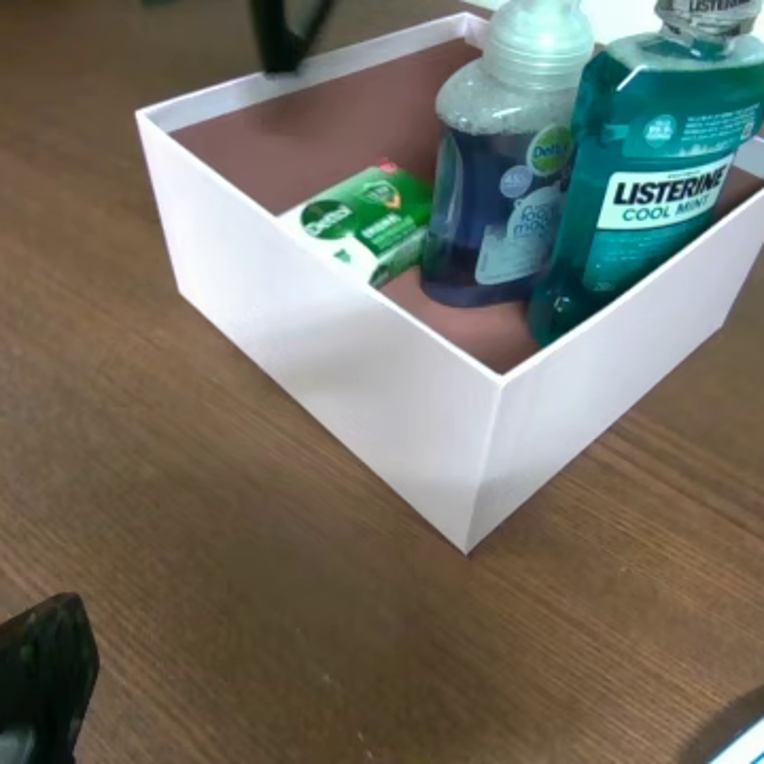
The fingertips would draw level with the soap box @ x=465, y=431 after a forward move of 109 mm.
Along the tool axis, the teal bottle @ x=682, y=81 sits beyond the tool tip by 179 mm.
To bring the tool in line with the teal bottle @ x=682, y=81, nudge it right.
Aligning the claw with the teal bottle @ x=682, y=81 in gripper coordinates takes 85 mm to the right and 67 mm up.
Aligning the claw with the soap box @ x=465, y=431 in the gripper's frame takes 12 mm to the right and 28 mm down.
